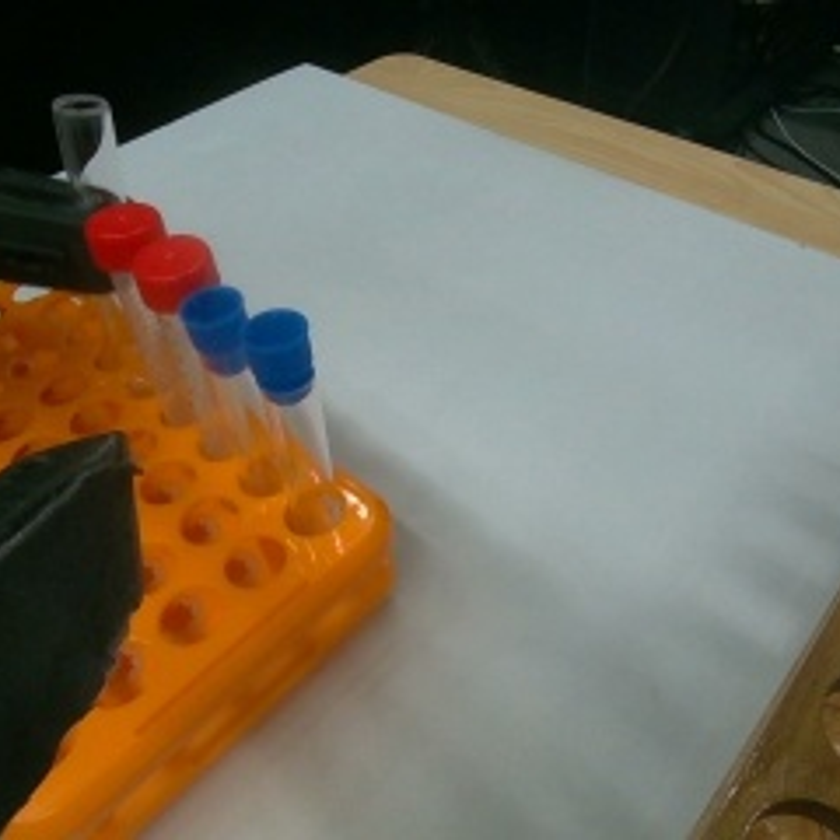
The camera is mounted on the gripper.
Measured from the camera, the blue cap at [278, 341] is 6.9 inches away.
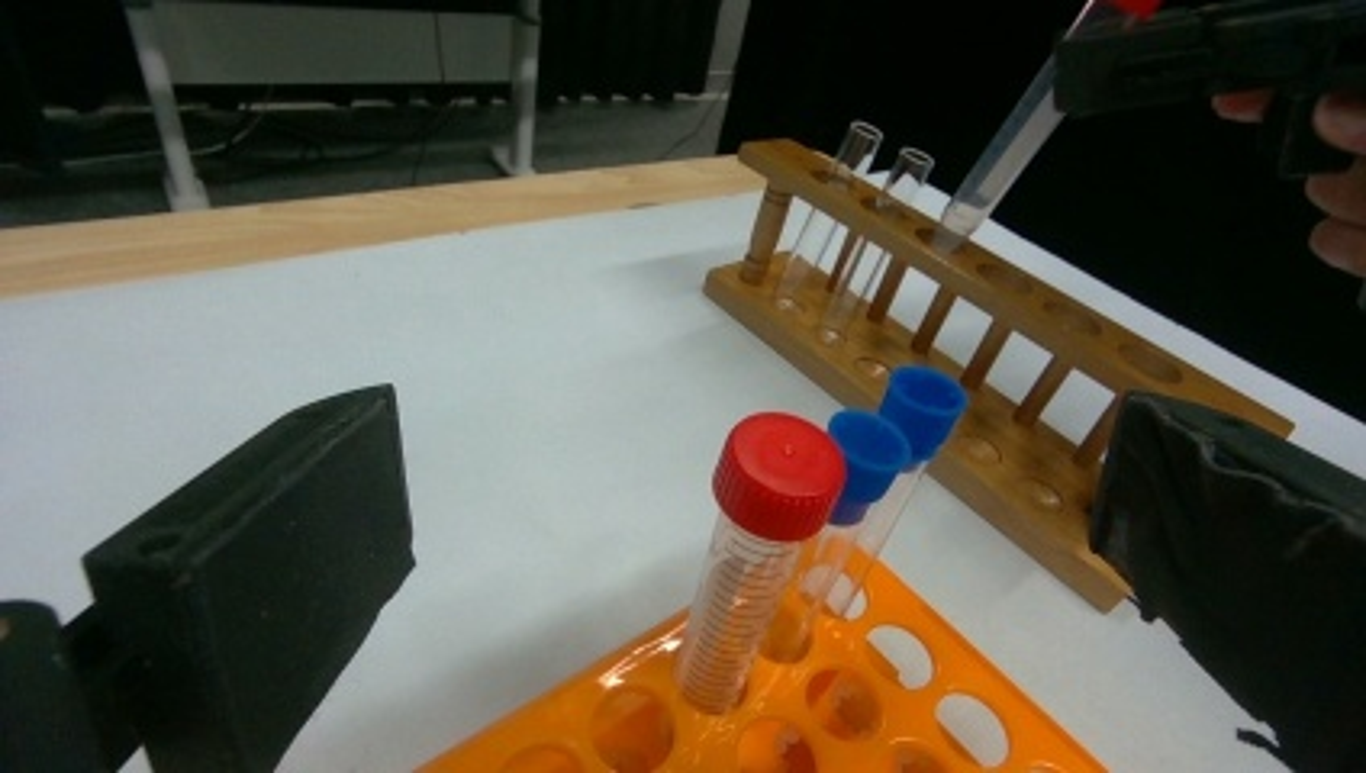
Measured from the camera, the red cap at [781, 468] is 4.4 inches away.
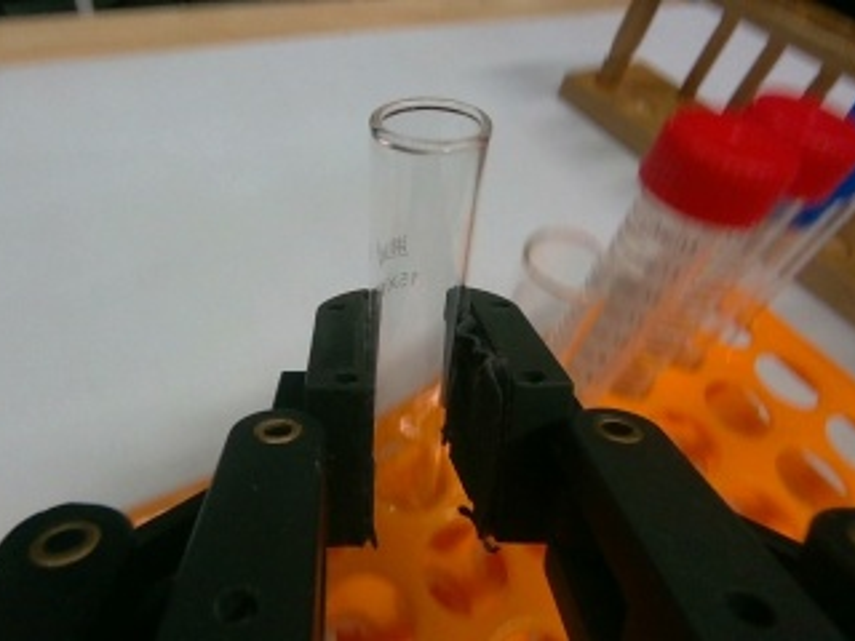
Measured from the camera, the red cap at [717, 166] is 3.3 inches away.
